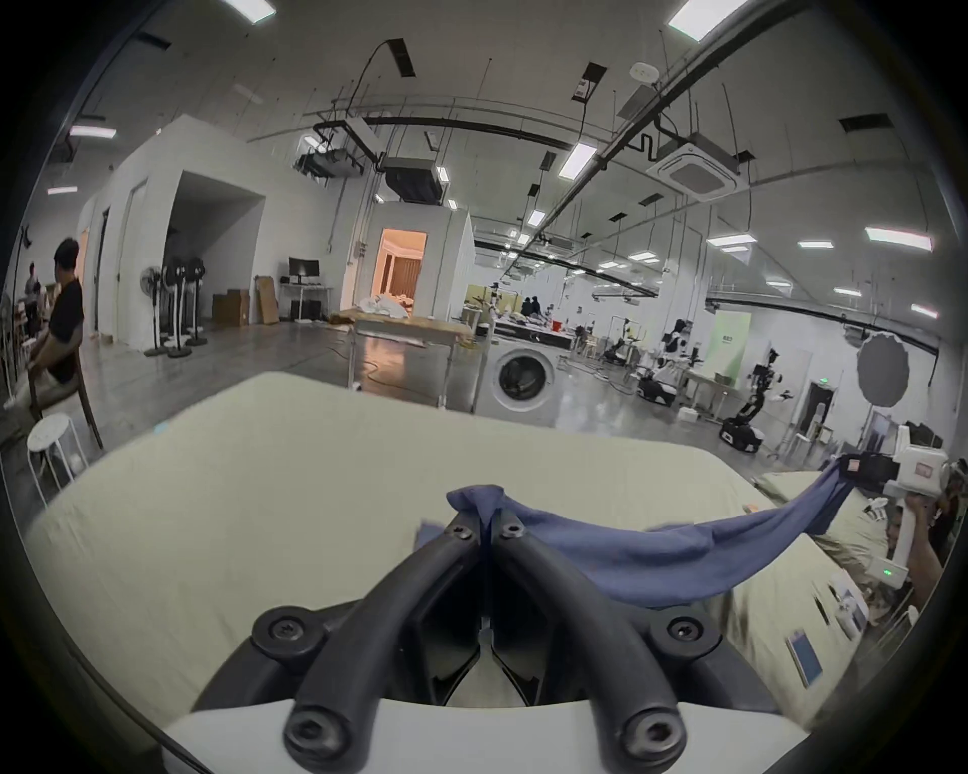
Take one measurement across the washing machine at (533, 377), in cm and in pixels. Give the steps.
Real size ≈ 60.7 cm
Edge pixels: (483, 367), (561, 383)
Size in pixels = √((561 - 483)² + (383 - 367)²) = 80 px
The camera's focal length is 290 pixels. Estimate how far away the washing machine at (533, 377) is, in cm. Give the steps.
Depth = focal length × real size / size in pixels = 290 × 60.7 / 80 = 220.0 cm
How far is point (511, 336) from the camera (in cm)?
200.9
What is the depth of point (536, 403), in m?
2.15
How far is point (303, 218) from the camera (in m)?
4.47
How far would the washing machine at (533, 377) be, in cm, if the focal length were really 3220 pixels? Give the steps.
Depth = focal length × real size / size in pixels = 3220 × 60.7 / 80 = 2443.2 cm
